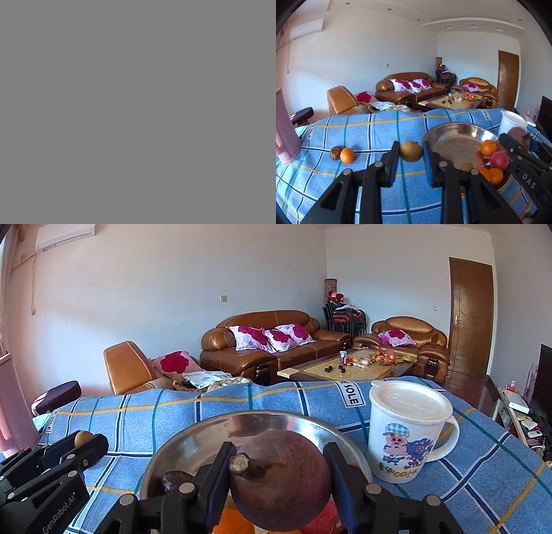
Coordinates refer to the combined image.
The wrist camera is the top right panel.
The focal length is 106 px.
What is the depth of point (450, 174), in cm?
6.4
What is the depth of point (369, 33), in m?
1.834
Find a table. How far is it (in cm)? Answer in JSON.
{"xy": [380, 127], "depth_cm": 27.4}
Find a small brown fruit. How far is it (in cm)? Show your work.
Location: (410, 151)
Edge pixels: (411, 140), (411, 162)
Apparent span = 162 - 140 = 22 px
Actual span: about 2.3 cm
Depth = focal length * actual span / apparent span = 106 * 2.3 / 22 = 11.1 cm
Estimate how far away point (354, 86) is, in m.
2.089
